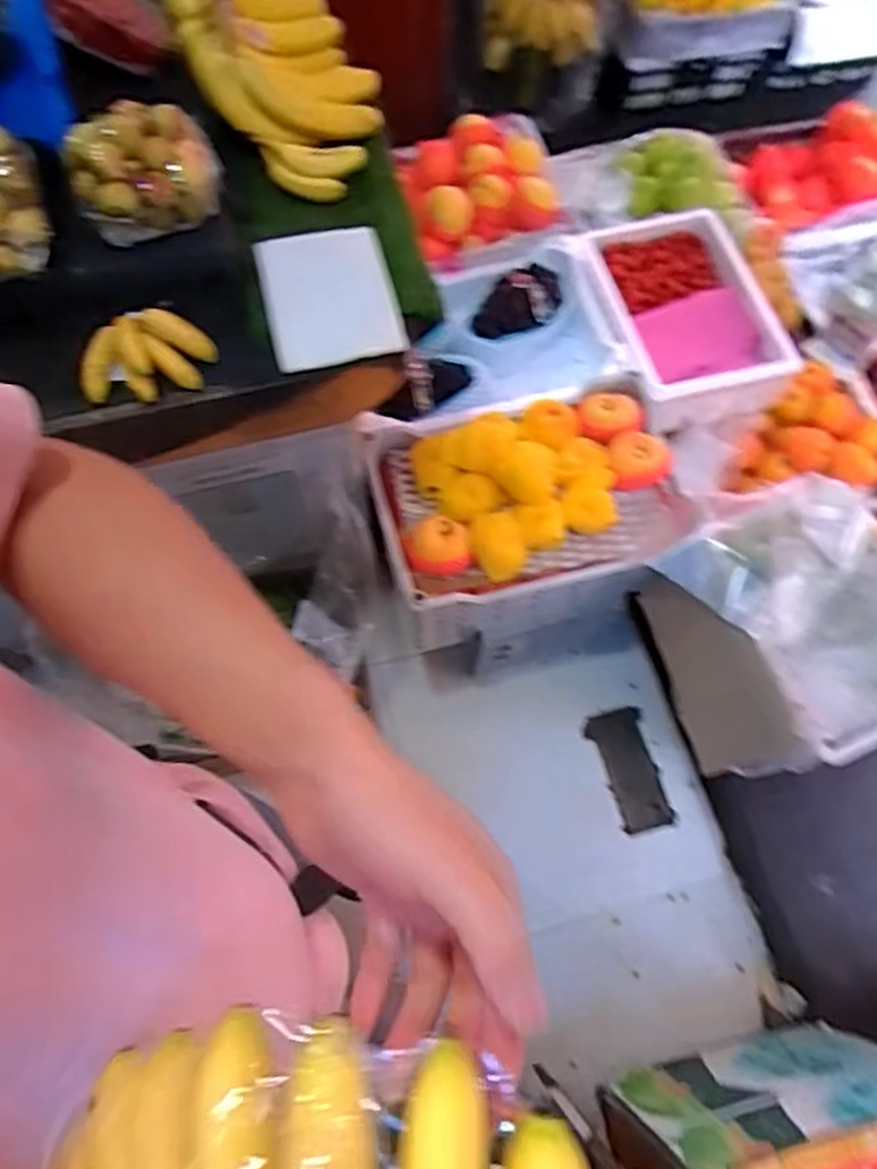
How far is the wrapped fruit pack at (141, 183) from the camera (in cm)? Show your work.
Endpoints: (66, 172), (221, 172)
Real span ≈ 16.7 cm
Span in the image = 221 - 66 = 155 px
Focal length ≈ 720 px
Depth = focal length · real span / span in the image = 720 · 16.7 / 155 = 77.6 cm
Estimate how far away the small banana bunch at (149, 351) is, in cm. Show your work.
Endpoints: (79, 381), (218, 349)
Real span ≈ 15.9 cm
Span in the image = √((218 - 79)² + (381 - 349)²) = 143 px
Depth = focal length · real span / span in the image = 720 · 15.9 / 143 = 80.1 cm
